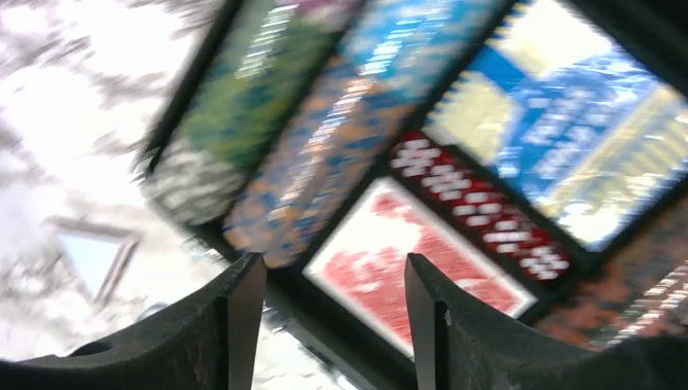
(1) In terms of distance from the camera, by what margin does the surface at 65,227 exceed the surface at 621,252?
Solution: The additional distance from the camera to the surface at 65,227, beyond the surface at 621,252, is 11.8 cm.
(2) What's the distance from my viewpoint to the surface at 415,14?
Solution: From the lens, the surface at 415,14 is about 16.3 cm away.
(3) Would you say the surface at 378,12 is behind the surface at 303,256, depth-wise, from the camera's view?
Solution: no
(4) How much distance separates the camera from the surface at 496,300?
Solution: The scene depth at the surface at 496,300 is 20.5 cm.
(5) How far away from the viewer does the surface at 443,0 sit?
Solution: Seen from the camera, the surface at 443,0 lies at a depth of 16.0 cm.
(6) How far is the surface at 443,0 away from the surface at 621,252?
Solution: Taking depth into account, the surface at 443,0 and the surface at 621,252 are 12.4 cm apart.
